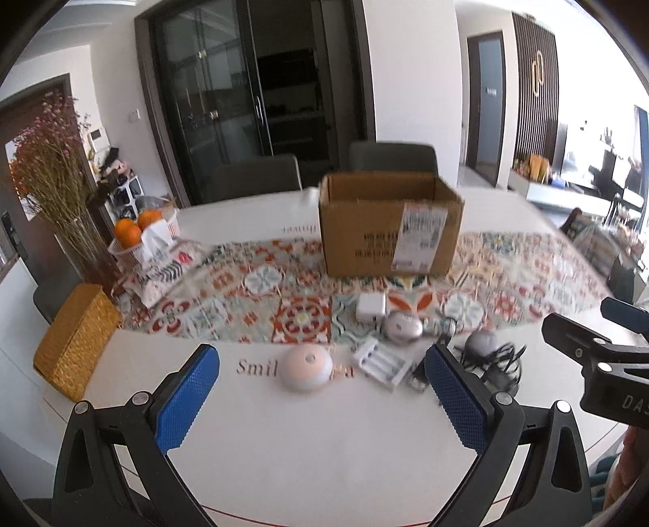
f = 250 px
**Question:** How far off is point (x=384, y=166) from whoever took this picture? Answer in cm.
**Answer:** 89.4

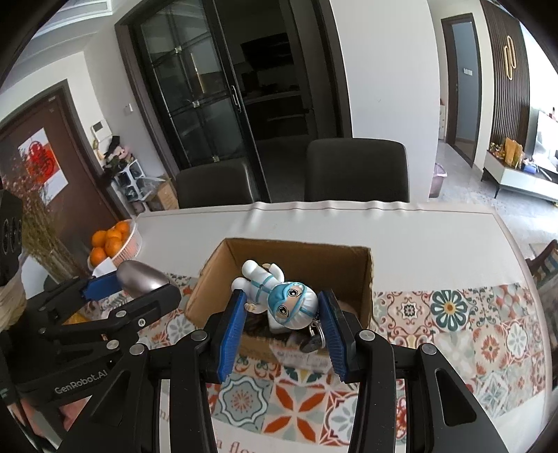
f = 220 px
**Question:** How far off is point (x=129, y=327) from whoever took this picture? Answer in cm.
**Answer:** 8.7

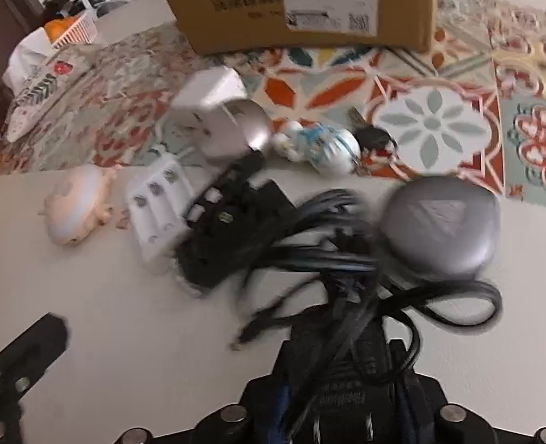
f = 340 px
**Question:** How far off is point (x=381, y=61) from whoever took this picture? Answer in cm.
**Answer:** 23.2

